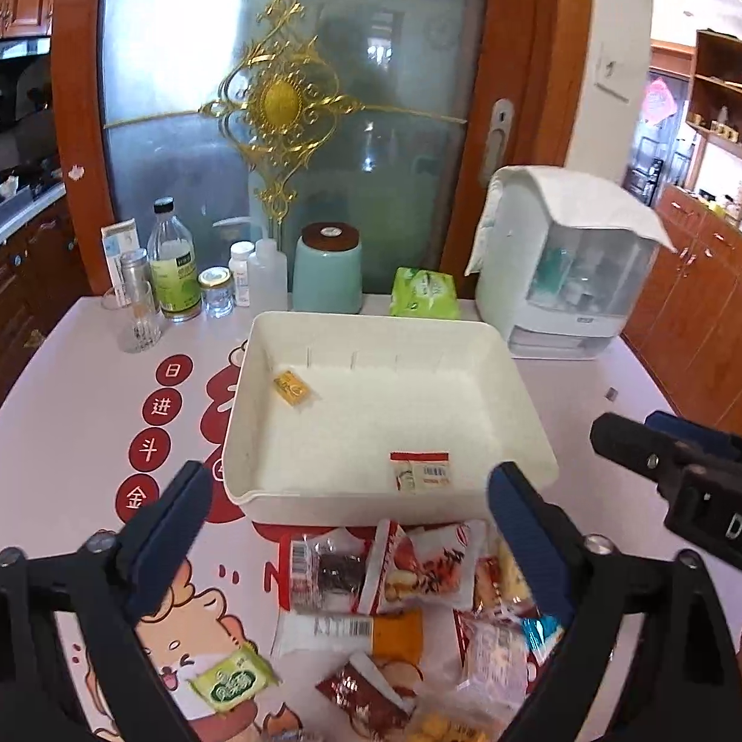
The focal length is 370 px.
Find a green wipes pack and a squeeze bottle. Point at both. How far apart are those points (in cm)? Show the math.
Green wipes pack: pixel (424, 294), depth ~ 53.8 cm
Squeeze bottle: pixel (268, 275), depth ~ 52.8 cm
Offset across the image ~ 23.2 cm
Depth offset = 53.8 - 52.8 = 1.0 cm
Distance = sqrt(offset across the image**2 + depth offset**2) = sqrt(23.2**2 + 1.0**2) = 23.2 cm
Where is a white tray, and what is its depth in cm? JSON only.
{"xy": [524, 415], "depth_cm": 37.7}
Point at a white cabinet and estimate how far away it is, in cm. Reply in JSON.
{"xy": [561, 269], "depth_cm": 45.5}
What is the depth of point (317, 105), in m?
0.459
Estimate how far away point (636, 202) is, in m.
0.403
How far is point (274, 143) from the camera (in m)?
0.496
